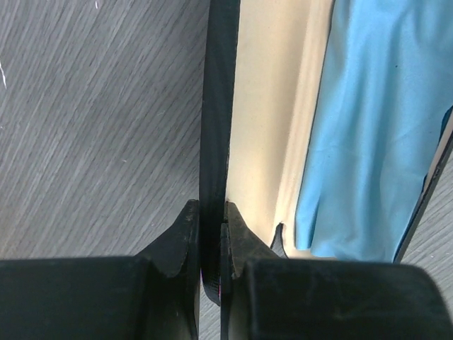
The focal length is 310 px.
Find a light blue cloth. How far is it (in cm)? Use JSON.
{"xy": [403, 44], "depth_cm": 13.5}
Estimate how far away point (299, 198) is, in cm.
16.5
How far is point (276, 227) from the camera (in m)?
0.174
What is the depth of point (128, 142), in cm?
16.6
